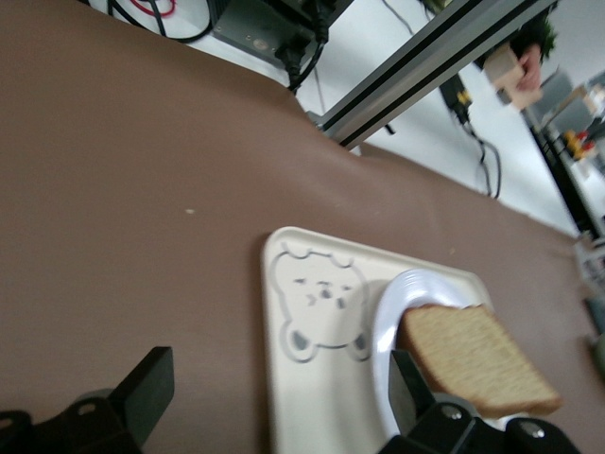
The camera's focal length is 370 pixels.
Question: Taking the tray at pixel x=321, y=407 as the closer one, how much farther is the top slice at pixel x=477, y=359 in cm? Roughly is fine.
Answer: 6 cm

Question: I'd like to know which is nearer the camera: pixel x=45, y=203 or the plate at pixel x=387, y=323.
Answer: pixel x=45, y=203

Question: What's the camera's distance to pixel x=73, y=232 in cm? Roughly is fine.
Answer: 22 cm

Question: Pixel x=515, y=331 closer than 120 cm to the lens? (yes/no)
Answer: yes

Question: Which is the more distant of pixel x=33, y=220 and pixel x=315, y=133?
Answer: pixel x=315, y=133

Question: Camera distance of pixel x=165, y=338 in cm? Roughly is fine.
Answer: 23 cm

Question: how far away is pixel x=511, y=226 from the camera in this shot
Use cm. Roughly is fine.
Answer: 77 cm

